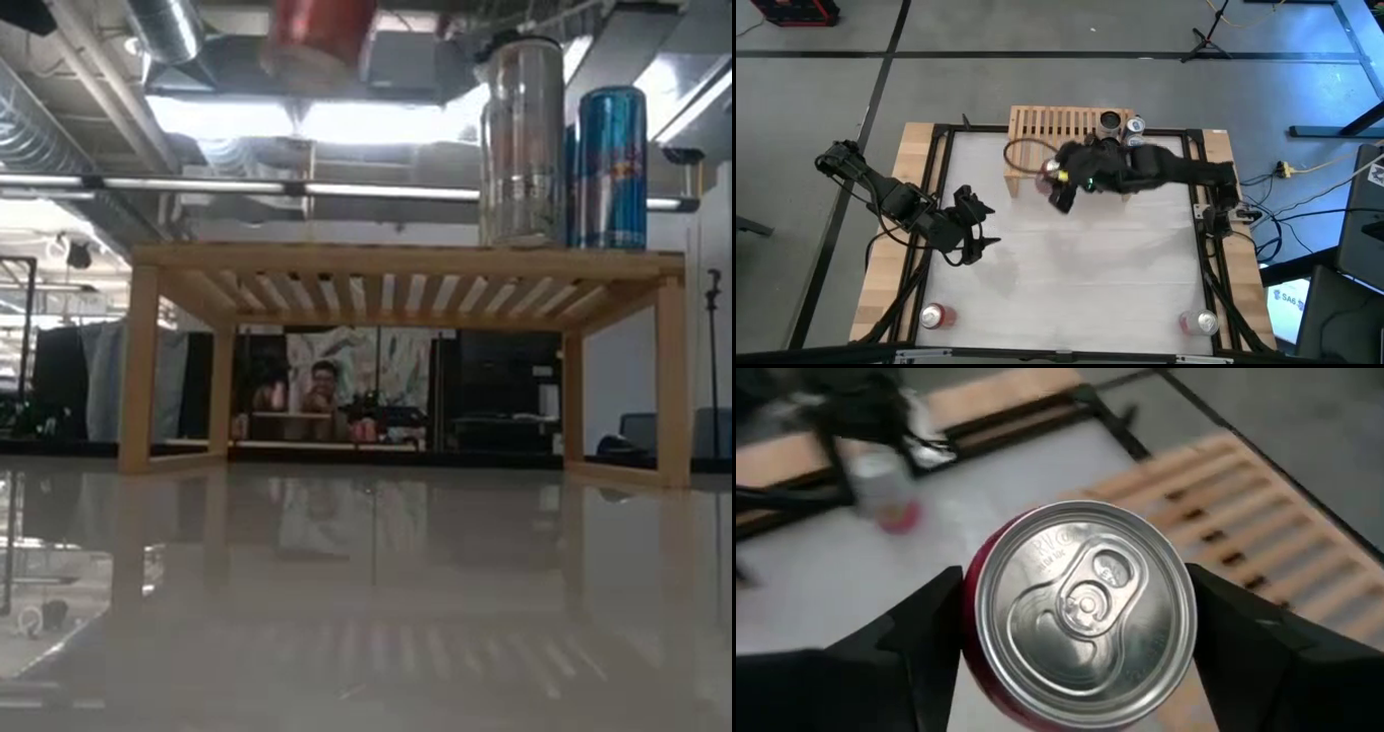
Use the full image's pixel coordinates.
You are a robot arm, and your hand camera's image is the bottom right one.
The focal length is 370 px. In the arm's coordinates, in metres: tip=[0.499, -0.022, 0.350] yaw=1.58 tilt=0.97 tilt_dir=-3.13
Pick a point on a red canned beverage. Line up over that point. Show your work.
Red canned beverage: pixel (1079, 608)
Spot straight below the gripper: (1073, 592)
Offset right in the picture ≈ 0.000 m
Offset up in the picture ≈ -0.012 m
Picture right, in the arm's axes = (cos(yaw), sin(yaw)) = (cos(1.58), sin(1.58)) = (-0.009, 1.000)
Picture up, in the arm's axes = (-sin(yaw), cos(yaw)) = (-1.000, -0.009)
Move = offset right * picture right + offset up * picture up = 0.000 * (-0.009, 1.000) + (-0.012) * (-1.000, -0.009) = (0.012, 0.000) m
New position = tip + move = (0.499, -0.022) + (0.012, 0.000) = (0.511, -0.022) m
Length of the move = sqrt(0.012^2 + 0.000^2) = 0.012 m
Lined up before the move (within 0.02 m)? 0.012 < 0.02, so yes
